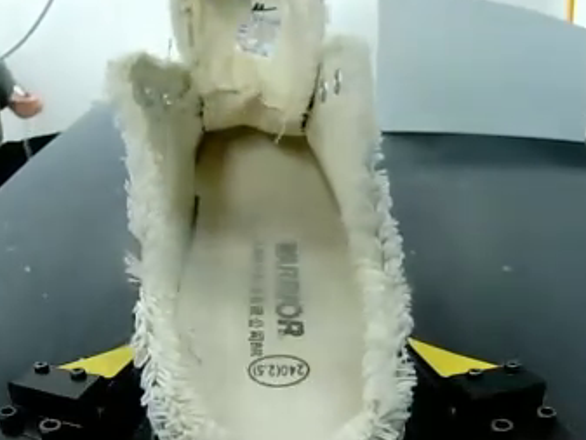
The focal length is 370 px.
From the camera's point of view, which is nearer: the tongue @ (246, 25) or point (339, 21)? tongue @ (246, 25)
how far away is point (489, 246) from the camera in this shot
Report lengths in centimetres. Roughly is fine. 18
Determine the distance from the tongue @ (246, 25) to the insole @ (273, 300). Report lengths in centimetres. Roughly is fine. 13
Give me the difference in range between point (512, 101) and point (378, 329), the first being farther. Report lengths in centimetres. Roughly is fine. 24
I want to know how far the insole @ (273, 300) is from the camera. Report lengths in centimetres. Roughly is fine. 12
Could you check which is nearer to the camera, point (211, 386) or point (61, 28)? point (211, 386)
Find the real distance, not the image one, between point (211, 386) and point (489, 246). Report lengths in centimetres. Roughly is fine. 16
